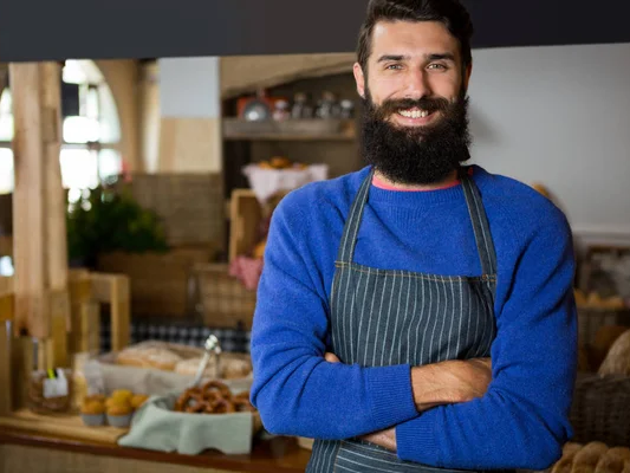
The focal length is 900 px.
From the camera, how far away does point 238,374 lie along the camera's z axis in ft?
9.87

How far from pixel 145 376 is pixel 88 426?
27 cm

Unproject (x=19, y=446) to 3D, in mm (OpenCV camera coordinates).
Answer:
(-937, 665, 2842)

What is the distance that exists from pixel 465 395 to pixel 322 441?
1.10 feet

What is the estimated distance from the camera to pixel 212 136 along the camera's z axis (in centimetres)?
871

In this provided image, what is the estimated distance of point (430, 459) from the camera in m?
1.62

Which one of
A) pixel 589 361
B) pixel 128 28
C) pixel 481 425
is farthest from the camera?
pixel 589 361

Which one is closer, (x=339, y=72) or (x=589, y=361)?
(x=589, y=361)

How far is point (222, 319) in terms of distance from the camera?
531 cm

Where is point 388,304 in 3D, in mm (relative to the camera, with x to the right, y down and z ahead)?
(140, 130, 1719)

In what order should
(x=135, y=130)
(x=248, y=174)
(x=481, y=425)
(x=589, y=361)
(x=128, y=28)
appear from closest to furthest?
(x=481, y=425) < (x=128, y=28) < (x=589, y=361) < (x=248, y=174) < (x=135, y=130)

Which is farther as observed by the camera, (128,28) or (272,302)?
(128,28)

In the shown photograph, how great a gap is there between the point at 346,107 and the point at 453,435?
15.6 feet

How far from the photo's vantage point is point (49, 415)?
296cm

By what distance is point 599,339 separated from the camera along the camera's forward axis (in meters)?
3.22

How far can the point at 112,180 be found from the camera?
7.91m

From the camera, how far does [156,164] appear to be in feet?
32.1

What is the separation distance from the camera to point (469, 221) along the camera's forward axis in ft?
5.75

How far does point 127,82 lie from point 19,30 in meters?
7.69

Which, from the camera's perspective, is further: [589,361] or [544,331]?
[589,361]

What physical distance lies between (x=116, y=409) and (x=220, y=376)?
0.36 meters

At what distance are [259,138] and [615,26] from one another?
486 centimetres

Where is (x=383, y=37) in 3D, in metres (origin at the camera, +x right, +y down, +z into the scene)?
(0.13, -0.38, 1.71)
